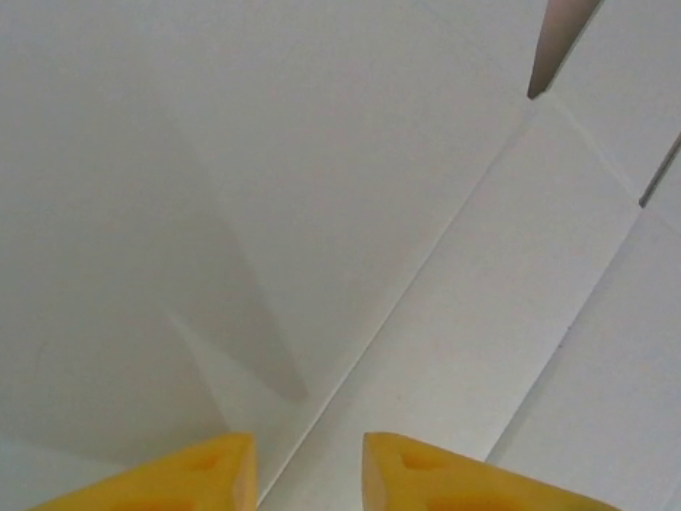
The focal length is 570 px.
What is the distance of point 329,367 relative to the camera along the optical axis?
0.110 metres

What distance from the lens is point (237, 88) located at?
0.102 m

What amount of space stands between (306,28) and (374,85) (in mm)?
17

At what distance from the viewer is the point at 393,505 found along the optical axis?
0.222 ft

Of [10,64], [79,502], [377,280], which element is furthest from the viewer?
[377,280]

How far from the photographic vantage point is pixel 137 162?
0.098 m

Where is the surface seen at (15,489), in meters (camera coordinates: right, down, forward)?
(-0.056, 0.040, 0.095)

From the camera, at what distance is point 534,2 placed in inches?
4.67

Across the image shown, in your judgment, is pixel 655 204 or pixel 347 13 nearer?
pixel 347 13

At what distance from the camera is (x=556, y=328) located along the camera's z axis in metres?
0.124

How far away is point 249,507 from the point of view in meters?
0.088

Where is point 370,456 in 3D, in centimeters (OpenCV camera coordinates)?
(0.4, 2.9, 8.4)

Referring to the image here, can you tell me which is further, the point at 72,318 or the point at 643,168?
the point at 643,168

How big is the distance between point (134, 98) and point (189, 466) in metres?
0.062

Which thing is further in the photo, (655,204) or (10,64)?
(655,204)

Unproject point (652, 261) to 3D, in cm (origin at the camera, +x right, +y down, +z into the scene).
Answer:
(6.9, 0.1, 13.0)

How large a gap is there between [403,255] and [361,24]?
45 millimetres

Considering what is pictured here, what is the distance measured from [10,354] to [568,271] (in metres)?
0.109

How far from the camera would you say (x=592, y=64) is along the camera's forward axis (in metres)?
0.123

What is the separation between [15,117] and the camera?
9.2 centimetres

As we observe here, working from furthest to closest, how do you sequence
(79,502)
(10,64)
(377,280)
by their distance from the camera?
(377,280) > (10,64) > (79,502)

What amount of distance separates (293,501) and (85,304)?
5.3 cm

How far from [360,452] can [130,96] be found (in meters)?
0.079
